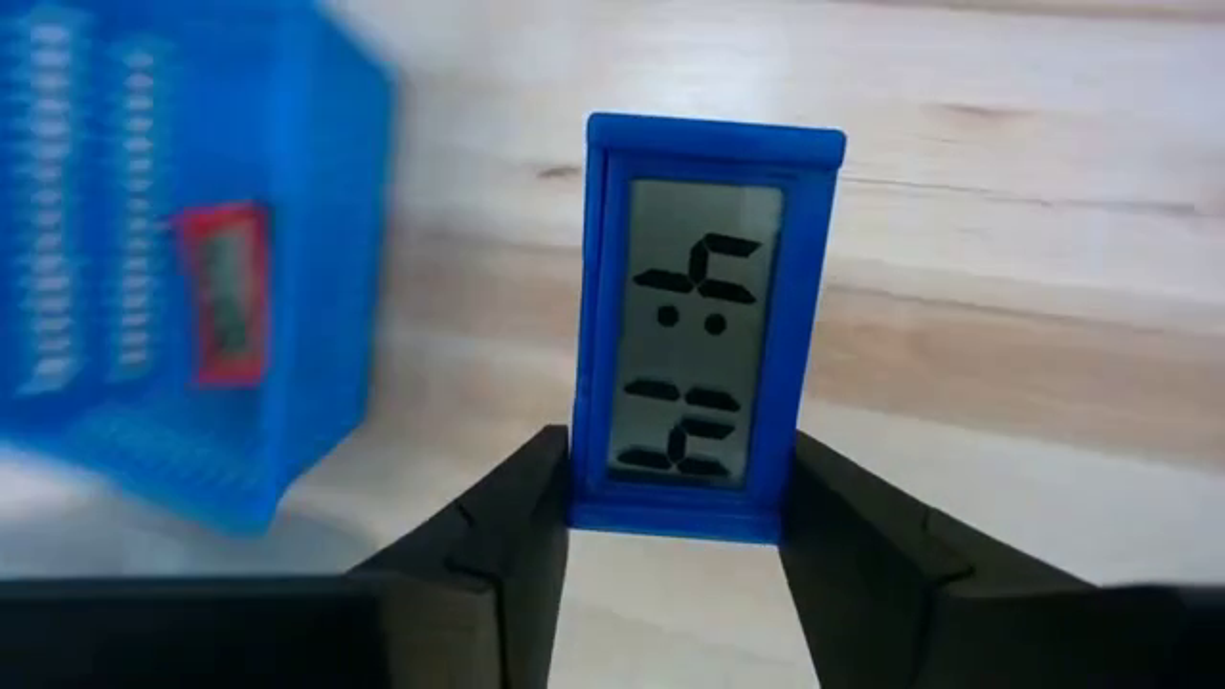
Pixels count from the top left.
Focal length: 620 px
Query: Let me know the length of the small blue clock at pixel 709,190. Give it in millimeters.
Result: About 59 mm.
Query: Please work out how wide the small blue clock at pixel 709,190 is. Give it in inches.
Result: The small blue clock at pixel 709,190: about 1.3 in.
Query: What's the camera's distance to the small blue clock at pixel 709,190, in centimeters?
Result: It's 8.3 cm away.
